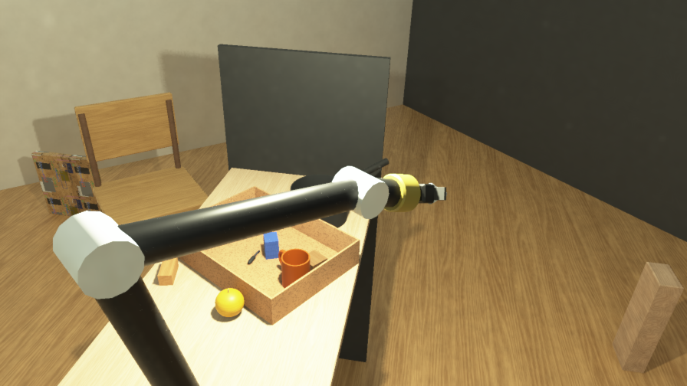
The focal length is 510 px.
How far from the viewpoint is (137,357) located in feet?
1.859

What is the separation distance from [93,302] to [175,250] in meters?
2.129

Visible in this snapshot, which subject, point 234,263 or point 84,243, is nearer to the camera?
point 84,243

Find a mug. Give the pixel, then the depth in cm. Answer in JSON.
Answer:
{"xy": [294, 270], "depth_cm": 116.7}

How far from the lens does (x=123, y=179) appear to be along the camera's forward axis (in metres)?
2.449

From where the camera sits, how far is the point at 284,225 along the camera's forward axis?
0.652 m

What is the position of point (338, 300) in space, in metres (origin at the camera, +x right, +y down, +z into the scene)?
(-0.012, 0.252, 1.185)

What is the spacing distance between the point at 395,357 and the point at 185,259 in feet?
3.875

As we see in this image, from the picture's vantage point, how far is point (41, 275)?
2.517 m

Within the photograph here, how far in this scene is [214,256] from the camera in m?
1.308

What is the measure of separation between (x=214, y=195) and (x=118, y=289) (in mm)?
1111

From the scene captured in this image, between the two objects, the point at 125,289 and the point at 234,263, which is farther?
the point at 234,263

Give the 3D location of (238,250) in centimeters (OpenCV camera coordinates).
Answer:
(-27.7, 15.1, 133.7)

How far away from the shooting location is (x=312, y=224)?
1371 millimetres

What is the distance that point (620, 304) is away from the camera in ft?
8.111

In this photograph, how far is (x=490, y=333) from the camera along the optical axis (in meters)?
2.275

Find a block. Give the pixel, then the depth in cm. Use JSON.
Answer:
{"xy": [271, 245], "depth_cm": 128.7}

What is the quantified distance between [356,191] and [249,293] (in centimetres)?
49.5

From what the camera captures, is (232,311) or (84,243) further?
(232,311)
